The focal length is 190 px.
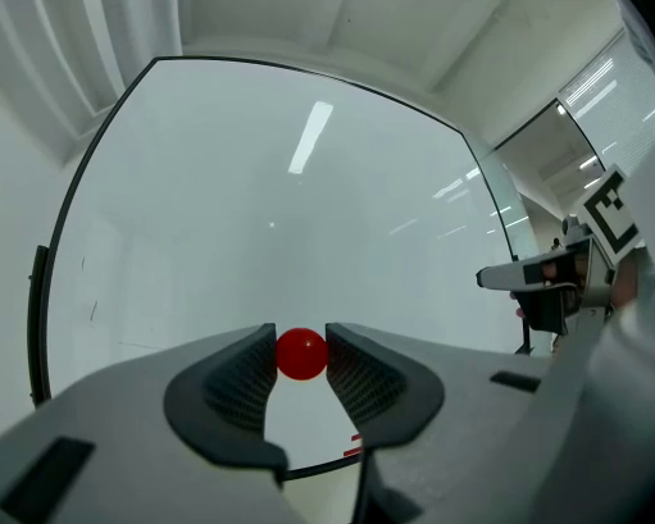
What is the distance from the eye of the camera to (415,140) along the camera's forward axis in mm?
497

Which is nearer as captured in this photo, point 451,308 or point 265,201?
point 265,201

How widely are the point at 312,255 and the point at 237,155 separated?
0.219 meters

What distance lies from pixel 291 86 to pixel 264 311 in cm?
52.8

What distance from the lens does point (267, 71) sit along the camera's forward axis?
13.95 inches

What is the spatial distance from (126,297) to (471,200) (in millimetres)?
848

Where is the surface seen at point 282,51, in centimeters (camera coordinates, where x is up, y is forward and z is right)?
(199.4, 117.4, -36.5)

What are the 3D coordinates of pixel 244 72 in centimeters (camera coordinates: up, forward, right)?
(48.6, 32.6, -20.3)

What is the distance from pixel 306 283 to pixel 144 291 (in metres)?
0.232

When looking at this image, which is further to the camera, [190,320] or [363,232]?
[363,232]

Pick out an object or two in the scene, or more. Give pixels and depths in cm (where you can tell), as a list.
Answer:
- magnet (303, 355)
- whiteboard (277, 203): 29.3 cm

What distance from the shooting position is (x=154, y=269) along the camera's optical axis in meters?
0.207

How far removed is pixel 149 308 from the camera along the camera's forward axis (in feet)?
0.646

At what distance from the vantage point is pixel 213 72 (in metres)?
0.294

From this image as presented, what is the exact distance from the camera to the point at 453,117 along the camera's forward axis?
76.30 inches

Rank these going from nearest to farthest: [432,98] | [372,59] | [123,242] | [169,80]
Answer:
[123,242] < [169,80] < [372,59] < [432,98]

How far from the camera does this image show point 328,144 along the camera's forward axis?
0.361 metres

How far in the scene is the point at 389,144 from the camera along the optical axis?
43.7 centimetres
